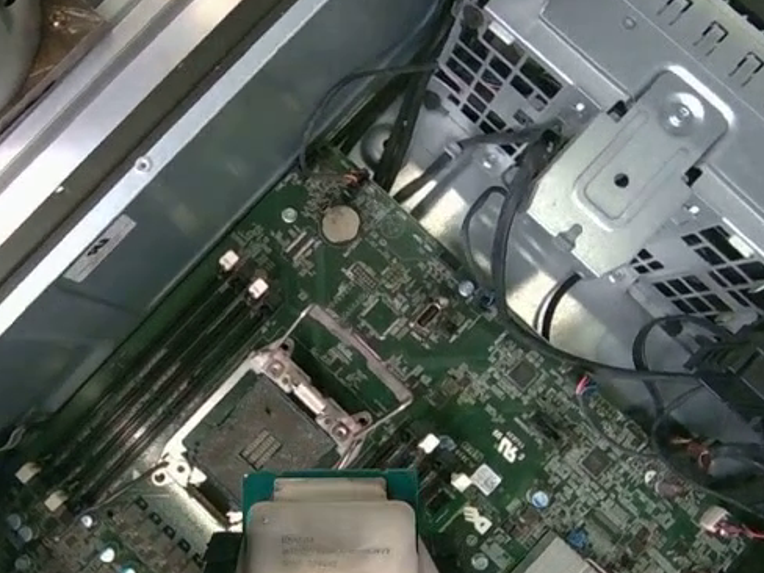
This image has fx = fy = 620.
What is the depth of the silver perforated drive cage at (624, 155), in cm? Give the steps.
Real size ≈ 11.8 cm
Edges: (559, 237), (738, 13)
Size in pixels = √((738 − 559)² + (237 − 13)²) = 287 px
Depth = focal length × real size / size in pixels = 620 × 11.8 / 287 = 25.5 cm
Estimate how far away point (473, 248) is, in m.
0.342
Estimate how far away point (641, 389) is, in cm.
33.1
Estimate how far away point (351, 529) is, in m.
0.156
